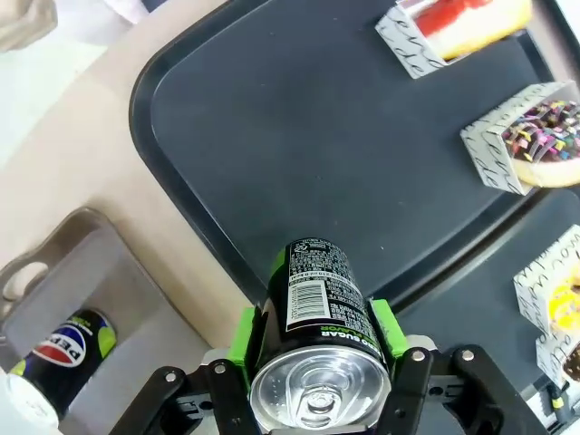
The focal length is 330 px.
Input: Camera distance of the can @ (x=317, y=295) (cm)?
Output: 12.4 centimeters.
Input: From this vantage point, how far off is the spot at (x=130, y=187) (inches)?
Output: 9.4 inches.
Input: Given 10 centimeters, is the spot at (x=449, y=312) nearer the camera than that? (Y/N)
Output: N.
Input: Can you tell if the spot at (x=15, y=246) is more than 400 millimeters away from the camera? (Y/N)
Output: N.
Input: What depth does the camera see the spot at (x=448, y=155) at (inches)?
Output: 9.4 inches.
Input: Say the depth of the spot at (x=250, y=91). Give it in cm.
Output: 22.5 centimeters.
